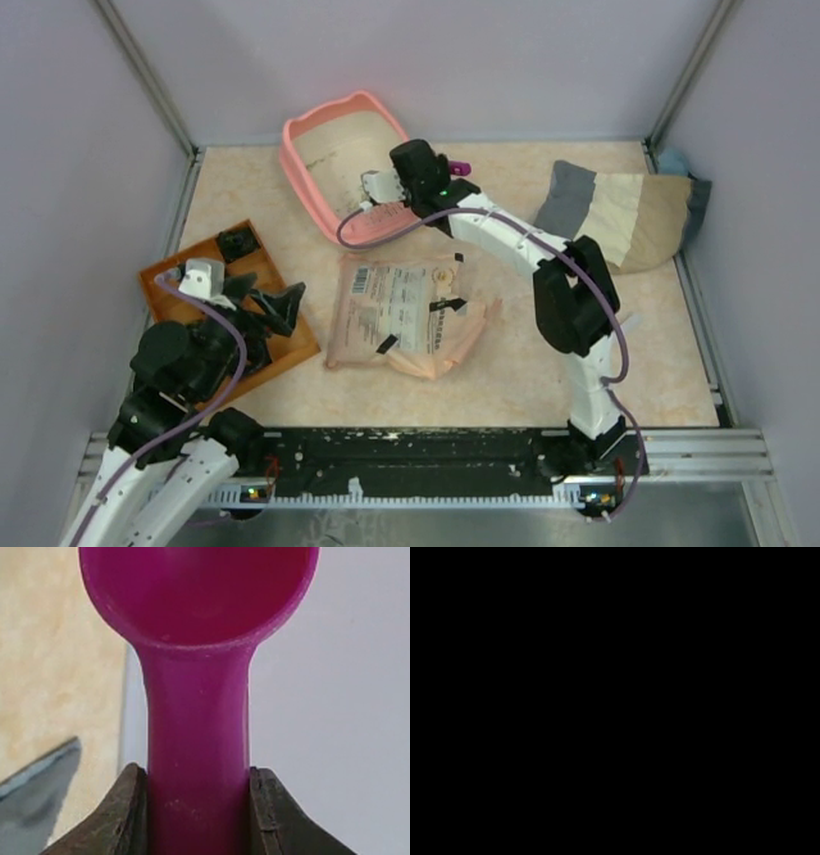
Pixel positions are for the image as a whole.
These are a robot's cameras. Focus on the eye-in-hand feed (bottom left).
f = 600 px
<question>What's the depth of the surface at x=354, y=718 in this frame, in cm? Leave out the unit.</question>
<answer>44.6</answer>
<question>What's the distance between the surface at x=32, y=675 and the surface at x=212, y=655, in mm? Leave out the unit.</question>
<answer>304</answer>
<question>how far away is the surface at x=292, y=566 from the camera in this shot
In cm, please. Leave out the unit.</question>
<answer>14.0</answer>
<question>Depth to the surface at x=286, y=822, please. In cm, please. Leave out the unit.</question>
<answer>10.2</answer>
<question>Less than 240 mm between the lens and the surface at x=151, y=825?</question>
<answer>yep</answer>
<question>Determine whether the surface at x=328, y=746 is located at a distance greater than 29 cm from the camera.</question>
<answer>yep</answer>
